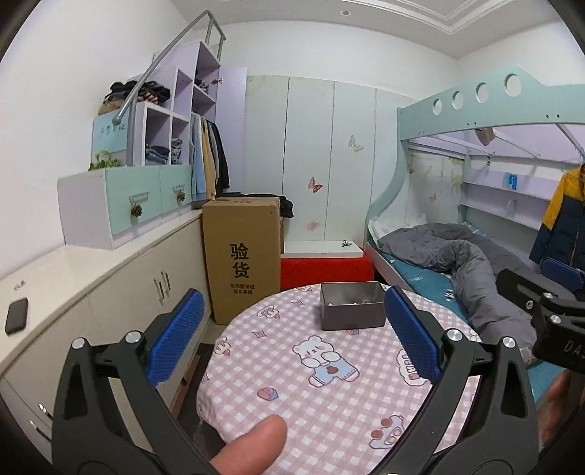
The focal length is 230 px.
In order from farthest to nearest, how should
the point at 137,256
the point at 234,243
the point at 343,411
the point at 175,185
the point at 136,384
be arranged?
1. the point at 234,243
2. the point at 175,185
3. the point at 137,256
4. the point at 343,411
5. the point at 136,384

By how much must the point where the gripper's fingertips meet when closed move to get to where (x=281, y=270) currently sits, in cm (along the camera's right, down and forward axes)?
(-9.9, 30.0, 155.1)

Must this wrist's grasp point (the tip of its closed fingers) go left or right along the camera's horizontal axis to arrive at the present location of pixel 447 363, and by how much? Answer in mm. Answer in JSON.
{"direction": "right", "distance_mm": 50}

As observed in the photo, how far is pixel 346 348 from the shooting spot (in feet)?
1.24

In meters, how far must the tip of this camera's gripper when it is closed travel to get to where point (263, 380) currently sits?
0.28

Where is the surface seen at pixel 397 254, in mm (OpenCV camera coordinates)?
(745, 211, 1509)

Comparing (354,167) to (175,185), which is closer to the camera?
(175,185)

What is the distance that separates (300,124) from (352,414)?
191.0 centimetres

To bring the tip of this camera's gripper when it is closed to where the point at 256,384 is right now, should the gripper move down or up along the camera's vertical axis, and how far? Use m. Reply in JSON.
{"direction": "down", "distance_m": 0.219}

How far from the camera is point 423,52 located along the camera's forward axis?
158.8 cm

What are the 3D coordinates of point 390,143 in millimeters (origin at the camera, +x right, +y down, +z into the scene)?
(871, -747, 1825)

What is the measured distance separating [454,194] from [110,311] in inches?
108.04

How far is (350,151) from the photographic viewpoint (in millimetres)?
1844

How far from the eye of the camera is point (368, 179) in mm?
1907

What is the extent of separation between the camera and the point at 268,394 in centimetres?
27.3

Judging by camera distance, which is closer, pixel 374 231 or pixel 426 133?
pixel 426 133

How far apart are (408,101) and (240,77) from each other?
5.092 feet

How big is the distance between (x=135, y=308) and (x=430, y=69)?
9.770ft

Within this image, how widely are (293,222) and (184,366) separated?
143.4 cm

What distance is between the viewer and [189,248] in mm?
1100

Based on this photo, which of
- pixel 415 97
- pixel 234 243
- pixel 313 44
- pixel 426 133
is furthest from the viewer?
pixel 415 97

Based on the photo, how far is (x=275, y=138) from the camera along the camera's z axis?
70.66 inches

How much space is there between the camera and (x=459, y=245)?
3.626 feet

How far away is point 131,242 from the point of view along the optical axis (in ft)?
2.35

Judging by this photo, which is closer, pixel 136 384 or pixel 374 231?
pixel 136 384

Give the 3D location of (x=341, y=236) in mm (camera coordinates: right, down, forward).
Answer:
(425, 102, 2027)

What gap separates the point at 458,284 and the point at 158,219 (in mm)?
1576
